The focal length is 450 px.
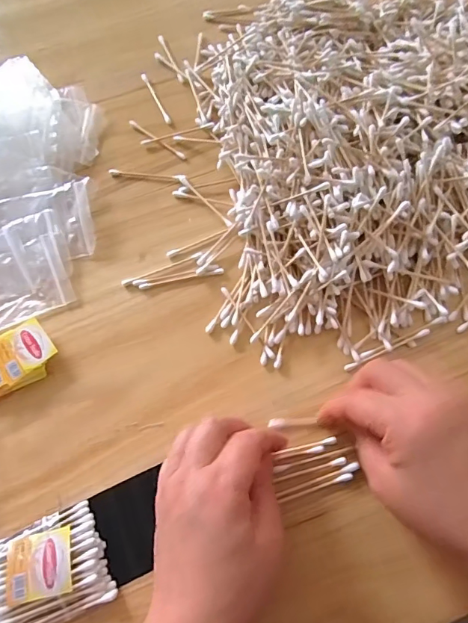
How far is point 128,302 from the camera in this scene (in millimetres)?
373

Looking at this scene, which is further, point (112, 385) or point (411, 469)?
point (112, 385)

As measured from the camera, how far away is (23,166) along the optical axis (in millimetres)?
408

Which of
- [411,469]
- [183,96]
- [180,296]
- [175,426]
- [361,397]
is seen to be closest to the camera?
[411,469]

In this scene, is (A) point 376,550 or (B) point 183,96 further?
(B) point 183,96

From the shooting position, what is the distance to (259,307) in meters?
0.363

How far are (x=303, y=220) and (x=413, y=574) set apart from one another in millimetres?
258

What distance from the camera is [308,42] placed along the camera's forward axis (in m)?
0.451

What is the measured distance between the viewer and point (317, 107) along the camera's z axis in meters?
0.379

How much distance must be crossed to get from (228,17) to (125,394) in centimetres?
41.3

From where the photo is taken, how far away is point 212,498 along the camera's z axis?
25.1 centimetres

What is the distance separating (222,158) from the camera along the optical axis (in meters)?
0.405

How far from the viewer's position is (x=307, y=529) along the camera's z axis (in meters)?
0.306

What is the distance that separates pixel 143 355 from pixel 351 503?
185mm

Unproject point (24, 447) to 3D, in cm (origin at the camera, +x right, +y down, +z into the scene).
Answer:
(-15.5, 10.0, 33.6)

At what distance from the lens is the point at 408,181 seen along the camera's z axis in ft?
1.204

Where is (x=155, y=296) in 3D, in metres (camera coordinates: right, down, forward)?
(-0.064, -0.012, 0.373)

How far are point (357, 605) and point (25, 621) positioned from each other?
21.0 cm

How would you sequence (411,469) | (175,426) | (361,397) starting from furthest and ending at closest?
(175,426) > (361,397) > (411,469)

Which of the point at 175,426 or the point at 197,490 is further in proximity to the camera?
the point at 175,426

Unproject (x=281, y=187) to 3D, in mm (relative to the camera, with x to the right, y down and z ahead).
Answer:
(40, -104, 379)

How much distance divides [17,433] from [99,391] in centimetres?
6.7

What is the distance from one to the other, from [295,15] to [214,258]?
11.07 inches
